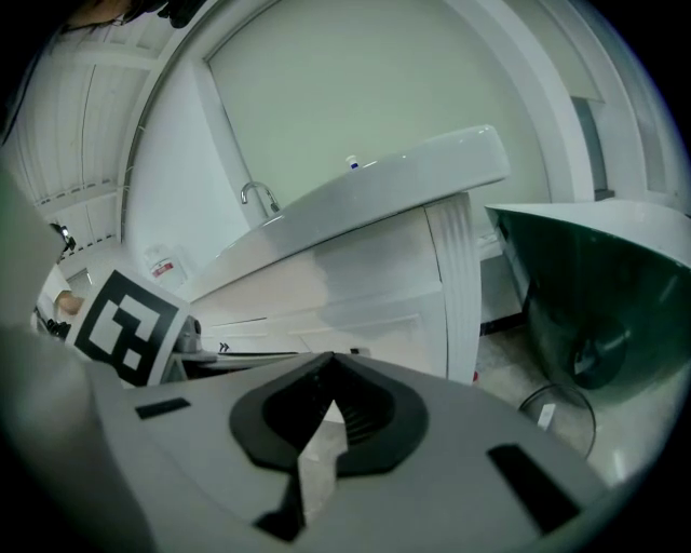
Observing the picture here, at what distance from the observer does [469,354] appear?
0.204 m

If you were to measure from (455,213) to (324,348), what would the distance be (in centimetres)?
26.9

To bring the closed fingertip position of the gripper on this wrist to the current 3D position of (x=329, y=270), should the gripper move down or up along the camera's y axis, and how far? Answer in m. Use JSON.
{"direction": "up", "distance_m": 0.061}

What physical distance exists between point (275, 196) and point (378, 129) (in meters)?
0.592

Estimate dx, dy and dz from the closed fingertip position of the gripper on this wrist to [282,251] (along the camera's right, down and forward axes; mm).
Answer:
(-55, -80, 60)

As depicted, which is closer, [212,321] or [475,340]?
[475,340]

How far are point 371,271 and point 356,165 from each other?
1.399ft

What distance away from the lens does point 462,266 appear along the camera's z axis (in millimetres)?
156

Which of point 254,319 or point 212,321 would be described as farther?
point 212,321

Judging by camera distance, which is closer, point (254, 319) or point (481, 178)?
point (481, 178)

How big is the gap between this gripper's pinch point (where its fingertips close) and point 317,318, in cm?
13.2

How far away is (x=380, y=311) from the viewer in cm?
20.1

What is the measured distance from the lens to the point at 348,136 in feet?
1.900

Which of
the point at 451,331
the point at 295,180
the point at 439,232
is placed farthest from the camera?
the point at 295,180

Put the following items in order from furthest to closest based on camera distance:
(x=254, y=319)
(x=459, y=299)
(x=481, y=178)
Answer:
(x=254, y=319)
(x=459, y=299)
(x=481, y=178)

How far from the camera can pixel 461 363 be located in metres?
0.215

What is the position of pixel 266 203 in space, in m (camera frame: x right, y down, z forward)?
(-0.414, -0.408, 0.816)

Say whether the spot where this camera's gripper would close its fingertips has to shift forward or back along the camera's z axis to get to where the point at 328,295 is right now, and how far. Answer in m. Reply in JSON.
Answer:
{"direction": "forward", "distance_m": 0.116}

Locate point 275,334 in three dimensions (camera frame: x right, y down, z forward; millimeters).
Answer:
(-125, 111, 293)

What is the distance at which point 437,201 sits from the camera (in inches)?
5.39

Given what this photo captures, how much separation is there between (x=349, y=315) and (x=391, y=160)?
18.3 centimetres

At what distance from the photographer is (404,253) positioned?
0.558 ft

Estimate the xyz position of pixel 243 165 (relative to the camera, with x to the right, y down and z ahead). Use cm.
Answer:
(-55.3, -63.3, 74.0)

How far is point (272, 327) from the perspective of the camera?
0.942 feet

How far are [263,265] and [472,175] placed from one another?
0.727 ft

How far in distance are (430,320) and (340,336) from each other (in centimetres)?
13.2

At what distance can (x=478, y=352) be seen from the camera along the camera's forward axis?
1.902 ft
